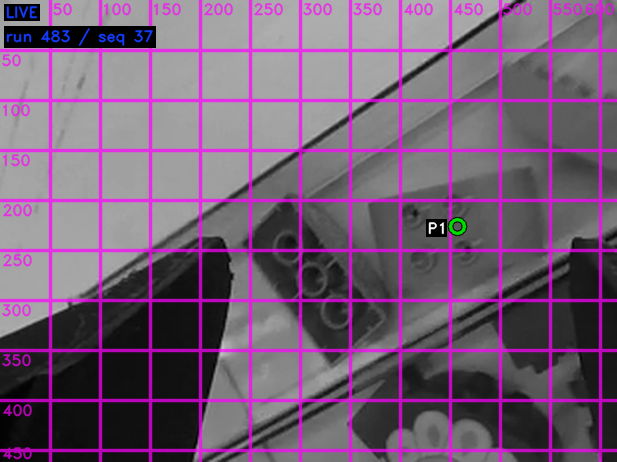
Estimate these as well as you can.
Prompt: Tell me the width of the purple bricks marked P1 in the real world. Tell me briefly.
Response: The real width of the purple bricks marked P1 is roughly 32 mm.

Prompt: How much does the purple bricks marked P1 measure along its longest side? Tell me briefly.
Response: The longest visible dimension of the purple bricks marked P1 is 59 mm.

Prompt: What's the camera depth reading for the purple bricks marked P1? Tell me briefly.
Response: The purple bricks marked P1 lies at roughly 261 mm from the camera.

